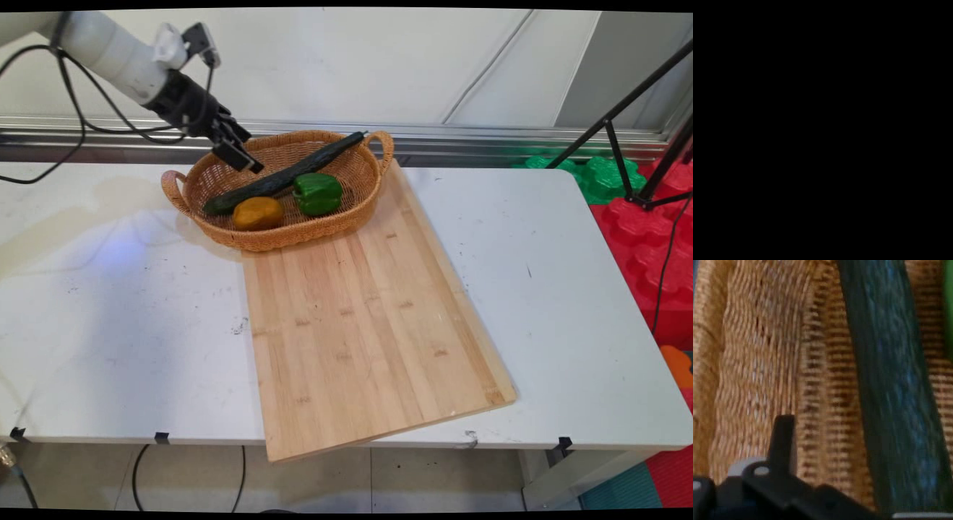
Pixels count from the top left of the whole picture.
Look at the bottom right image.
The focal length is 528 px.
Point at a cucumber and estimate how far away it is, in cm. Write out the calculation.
Position in the image: (886, 337)
Opposite edges: (850, 328), (915, 315)
Apparent size = √((915 - 850)² + (328 - 315)²) = 66 px
Physical size ≈ 3.3 cm
Depth = focal length × physical size / apparent size = 528 × 3.3 / 66 = 26.4 cm
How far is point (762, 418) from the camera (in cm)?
28.9
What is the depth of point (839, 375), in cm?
30.6
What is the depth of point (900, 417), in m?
0.245
